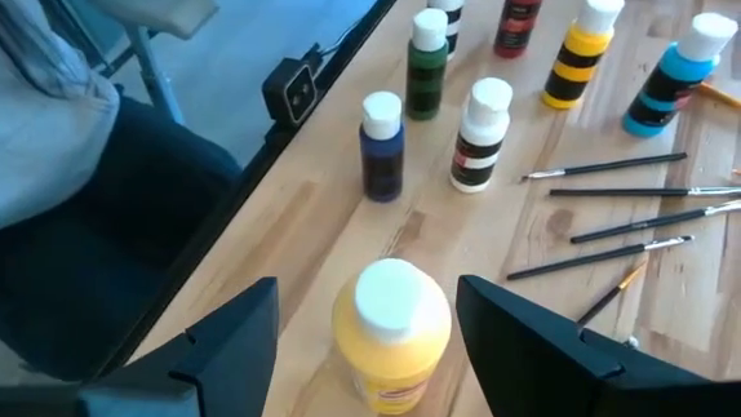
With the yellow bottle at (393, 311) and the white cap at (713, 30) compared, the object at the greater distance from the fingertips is the white cap.
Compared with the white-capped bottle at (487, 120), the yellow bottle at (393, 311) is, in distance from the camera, closer.
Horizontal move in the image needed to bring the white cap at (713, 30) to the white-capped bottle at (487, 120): left.
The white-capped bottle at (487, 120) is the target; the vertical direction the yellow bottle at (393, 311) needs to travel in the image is up.
